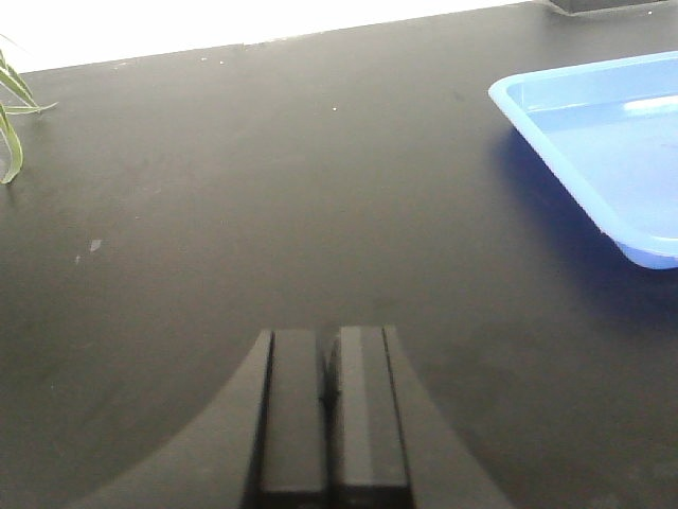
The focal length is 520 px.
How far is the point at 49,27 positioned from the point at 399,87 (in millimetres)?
531

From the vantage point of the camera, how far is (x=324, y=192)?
1.319 feet

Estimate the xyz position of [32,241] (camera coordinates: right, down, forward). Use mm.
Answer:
(-220, 7, 396)

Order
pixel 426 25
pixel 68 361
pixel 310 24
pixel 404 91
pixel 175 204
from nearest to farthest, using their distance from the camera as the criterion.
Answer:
1. pixel 68 361
2. pixel 175 204
3. pixel 404 91
4. pixel 426 25
5. pixel 310 24

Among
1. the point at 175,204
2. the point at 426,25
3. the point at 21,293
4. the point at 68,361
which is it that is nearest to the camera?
the point at 68,361

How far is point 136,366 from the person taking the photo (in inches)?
11.10

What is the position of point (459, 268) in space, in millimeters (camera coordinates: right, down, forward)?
(79, 22, 313)

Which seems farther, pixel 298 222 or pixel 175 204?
pixel 175 204

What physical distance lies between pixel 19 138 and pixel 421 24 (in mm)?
510

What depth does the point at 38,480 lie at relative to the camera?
23.4cm

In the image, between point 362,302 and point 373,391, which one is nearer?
point 373,391

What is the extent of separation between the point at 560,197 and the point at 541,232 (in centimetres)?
4.2

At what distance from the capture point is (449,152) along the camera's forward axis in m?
0.427

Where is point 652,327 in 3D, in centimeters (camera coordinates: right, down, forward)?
(16.1, 4.7, 26.1)

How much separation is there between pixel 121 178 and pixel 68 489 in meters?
0.289

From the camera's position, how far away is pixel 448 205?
0.367m

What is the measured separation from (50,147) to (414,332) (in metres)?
0.437

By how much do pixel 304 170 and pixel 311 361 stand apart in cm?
34.4

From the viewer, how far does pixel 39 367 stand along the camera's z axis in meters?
0.290

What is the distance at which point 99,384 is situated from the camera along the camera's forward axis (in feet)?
0.901

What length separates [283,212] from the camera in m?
0.387

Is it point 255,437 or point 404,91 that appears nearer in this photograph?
point 255,437

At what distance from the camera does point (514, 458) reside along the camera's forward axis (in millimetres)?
216
